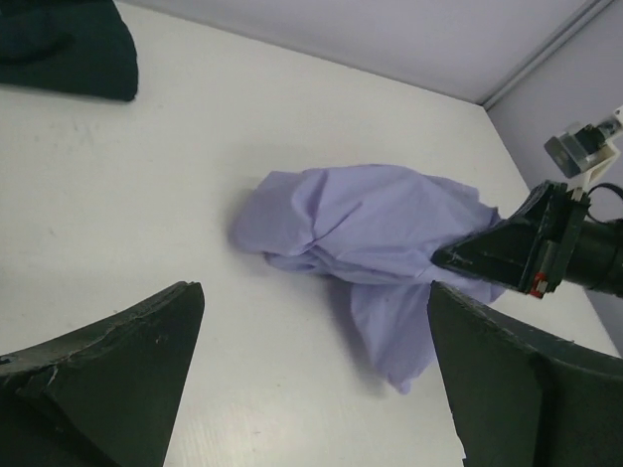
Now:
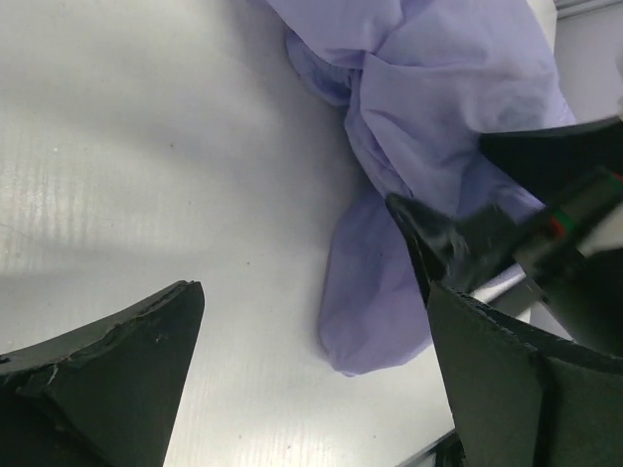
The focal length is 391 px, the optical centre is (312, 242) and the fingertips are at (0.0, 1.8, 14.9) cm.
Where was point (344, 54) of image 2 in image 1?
[302, 247]
